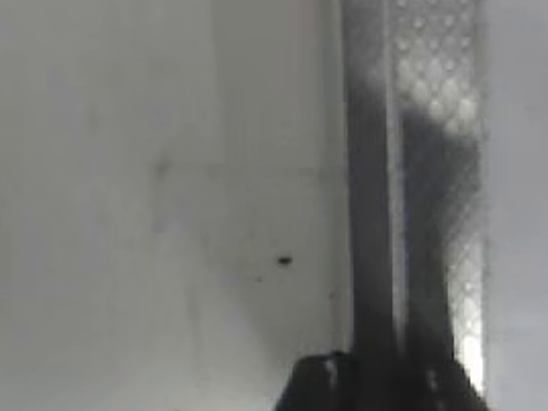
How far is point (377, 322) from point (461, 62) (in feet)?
0.103

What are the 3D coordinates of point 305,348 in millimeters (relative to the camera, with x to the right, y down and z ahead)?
(4, 17, 122)

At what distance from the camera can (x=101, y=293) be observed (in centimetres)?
12.2

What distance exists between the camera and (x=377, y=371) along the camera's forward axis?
118 millimetres

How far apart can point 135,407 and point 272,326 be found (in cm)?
2.0

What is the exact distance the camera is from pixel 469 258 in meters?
0.115

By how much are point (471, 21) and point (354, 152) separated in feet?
0.063

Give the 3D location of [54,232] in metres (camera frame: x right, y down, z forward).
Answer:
(-0.025, 0.003, 0.119)

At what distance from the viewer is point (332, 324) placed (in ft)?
0.394

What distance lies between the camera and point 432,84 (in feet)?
0.360

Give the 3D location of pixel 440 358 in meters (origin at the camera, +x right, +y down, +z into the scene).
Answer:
(0.019, 0.018, 0.117)

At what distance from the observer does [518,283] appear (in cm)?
12.0

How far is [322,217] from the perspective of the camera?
0.115 m

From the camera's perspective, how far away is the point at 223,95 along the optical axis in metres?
0.112

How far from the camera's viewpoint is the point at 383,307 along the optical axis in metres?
0.116

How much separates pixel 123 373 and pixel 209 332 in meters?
0.012

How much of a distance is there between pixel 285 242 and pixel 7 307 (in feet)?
0.112
